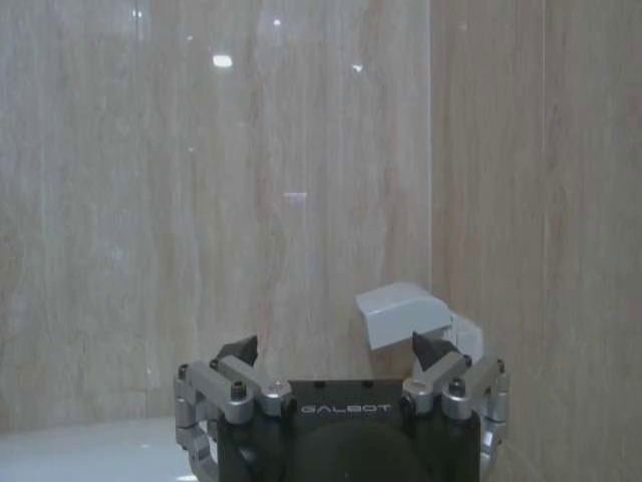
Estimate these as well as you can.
**Question:** How far away does the point at [454, 100] sit from the point where this was shot in m? Roughly is fine.
**Answer:** 0.45 metres

**Question:** Which one is farther, camera-wise: the point at [356, 52] or the point at [501, 100]?
**Answer:** the point at [356, 52]

**Question:** Report the depth value at the point at [121, 104]. Use m. Roughly is fine.
**Answer:** 0.49 metres

**Question:** Please report the distance between the lens and the point at [216, 218]. Use m. Roughly is fine.
**Answer:** 0.51 metres

**Question:** I'm checking: the point at [261, 229] further than 0.8 metres from the camera?
**Answer:** no

